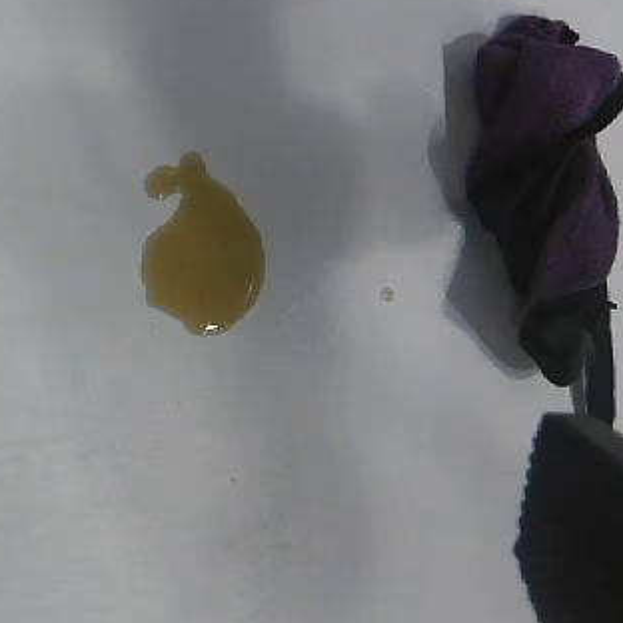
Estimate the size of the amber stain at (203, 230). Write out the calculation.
True size ≈ 5.6 cm
Opposite edges: (203, 164), (203, 334)
Size in pixels = 334 - 164 = 170 px
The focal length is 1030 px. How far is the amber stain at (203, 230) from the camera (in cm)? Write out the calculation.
Depth = focal length × true size / size in pixels = 1030 × 5.6 / 170 = 33.9 cm
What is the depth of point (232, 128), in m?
0.341
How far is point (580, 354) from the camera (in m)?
0.379
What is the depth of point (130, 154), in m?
0.325
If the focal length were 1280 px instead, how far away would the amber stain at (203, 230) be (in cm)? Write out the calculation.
Depth = focal length × true size / size in pixels = 1280 × 5.6 / 170 = 42.2 cm
